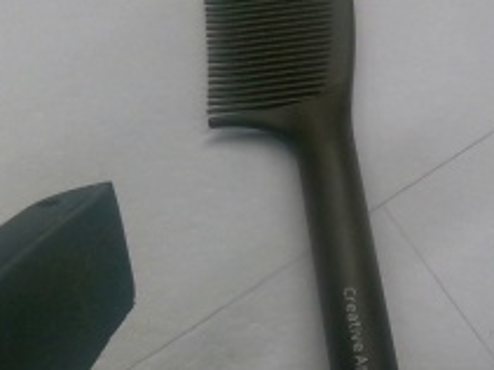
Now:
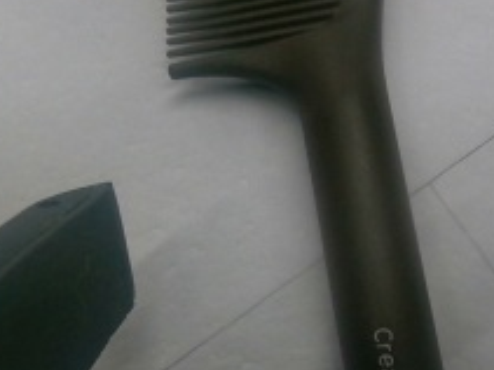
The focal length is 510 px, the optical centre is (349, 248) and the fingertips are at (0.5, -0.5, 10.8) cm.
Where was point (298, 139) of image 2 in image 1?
[294, 171]
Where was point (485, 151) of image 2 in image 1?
[433, 176]
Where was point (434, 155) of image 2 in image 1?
[388, 185]
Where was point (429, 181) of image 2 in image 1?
[383, 202]
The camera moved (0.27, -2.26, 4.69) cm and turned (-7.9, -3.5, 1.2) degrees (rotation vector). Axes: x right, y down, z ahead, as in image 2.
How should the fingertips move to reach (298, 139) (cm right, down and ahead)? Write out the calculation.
Same point in image 1: (294, 171)
Lens distortion: small
Corrected for the turn = (294, 171) rotated by (7.9, 3.5, -1.2) degrees = (322, 99)
Shift in y = 99 - 139 = -40 px
Pixels from centre = 99 - 248 = -149 px
Depth = (focal length · move down - pixels from centre · move ahead) / shift = (510 · (-2.26) - (-149) · 4.69) / (-40) = (-1152.6 - (-698.81)) / (-40) = -453.79 / (-40) = 11.3 cm
Right of the camera = (x - centre x) · depth / focal length = (298 - 349) · 11.3 / 510 = -1.1 cm
Down from the camera = (y - centre y) · depth / focal length = (139 - 248) · 11.3 / 510 = -2.4 cm
Offset = (right, down, depth) - fingertips = (-1.1, -2.4, 11.3) - (0.5, -0.5, 10.8) = (-1.6, -1.9, 0.5) cm
Would the fingertips close on that exact spot? maybe
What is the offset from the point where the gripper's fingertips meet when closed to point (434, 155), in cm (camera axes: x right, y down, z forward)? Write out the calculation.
Same point in image 1: (388, 185)
Lens distortion: small
Corrected for the turn = (388, 185) rotated by (7.9, 3.5, -1.2) degrees = (419, 110)
Shift in y = 110 - 155 = -45 px
Pixels from centre = 110 - 248 = -138 px
Depth = (focal length · move down - pixels from centre · move ahead) / shift = (510 · (-2.26) - (-138) · 4.69) / (-45) = (-1152.6 - (-647.22)) / (-45) = -505.38 / (-45) = 11.2 cm
Right of the camera = (x - centre x) · depth / focal length = (434 - 349) · 11.2 / 510 = 1.9 cm
Down from the camera = (y - centre y) · depth / focal length = (155 - 248) · 11.2 / 510 = -2.0 cm
Offset = (right, down, depth) - fingertips = (1.9, -2.0, 11.2) - (0.5, -0.5, 10.8) = (1.4, -1.5, 0.4) cm
Would the fingertips close on that exact spot? maybe
